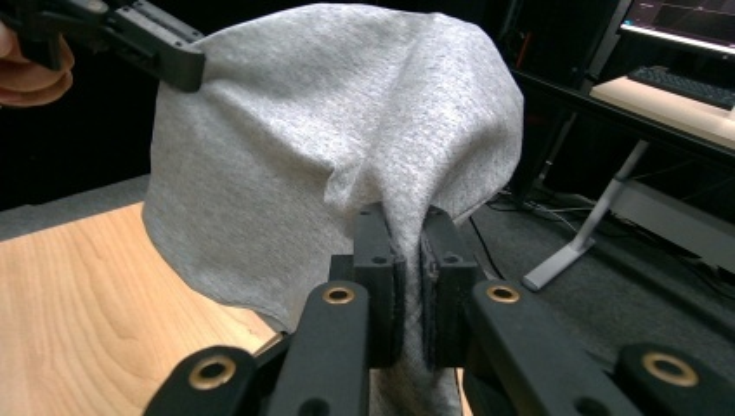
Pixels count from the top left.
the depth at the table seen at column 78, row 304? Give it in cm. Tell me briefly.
40.0 cm or so.
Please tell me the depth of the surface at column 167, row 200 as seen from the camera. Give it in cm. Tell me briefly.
Maybe 21.9 cm.
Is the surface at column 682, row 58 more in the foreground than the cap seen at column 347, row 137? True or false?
false
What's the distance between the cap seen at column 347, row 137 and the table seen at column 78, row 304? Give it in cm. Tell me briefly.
Looks like 40.1 cm.
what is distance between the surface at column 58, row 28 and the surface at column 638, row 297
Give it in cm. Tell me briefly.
Best guess: 180.1 cm.
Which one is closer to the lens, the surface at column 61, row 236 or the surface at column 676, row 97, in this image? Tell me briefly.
The surface at column 61, row 236, I think.
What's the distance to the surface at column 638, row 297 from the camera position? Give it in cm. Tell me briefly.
I'd say 144.9 cm.
